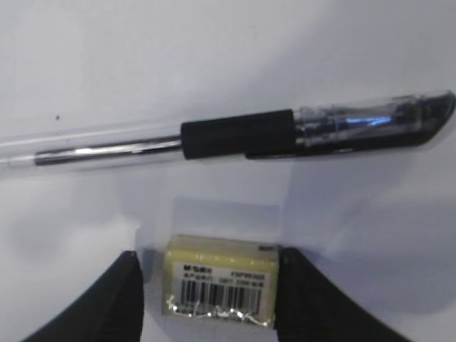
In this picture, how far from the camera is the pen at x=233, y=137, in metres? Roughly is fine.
0.10 m
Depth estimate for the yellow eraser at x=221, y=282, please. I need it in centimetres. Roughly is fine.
11 cm
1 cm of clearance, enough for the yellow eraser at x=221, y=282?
no
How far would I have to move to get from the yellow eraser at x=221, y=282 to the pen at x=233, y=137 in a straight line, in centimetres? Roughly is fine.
4 cm
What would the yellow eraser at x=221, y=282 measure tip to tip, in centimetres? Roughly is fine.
3 cm
